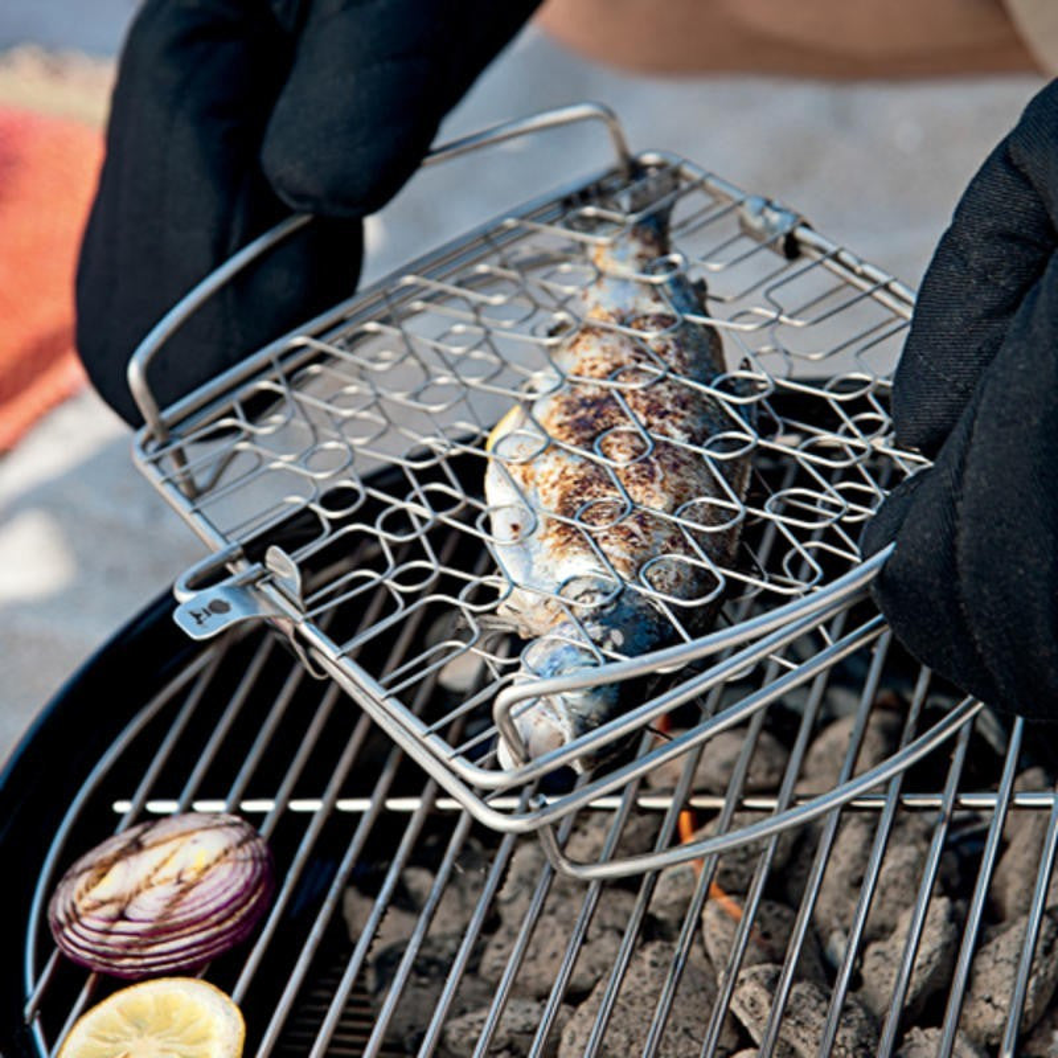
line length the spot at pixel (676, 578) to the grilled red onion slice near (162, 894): 19.8 cm
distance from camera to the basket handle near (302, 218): 81.0 cm
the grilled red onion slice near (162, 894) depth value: 68.9 cm
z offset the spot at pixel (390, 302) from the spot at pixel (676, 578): 13.0 cm
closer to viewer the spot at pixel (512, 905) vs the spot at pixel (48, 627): the spot at pixel (512, 905)
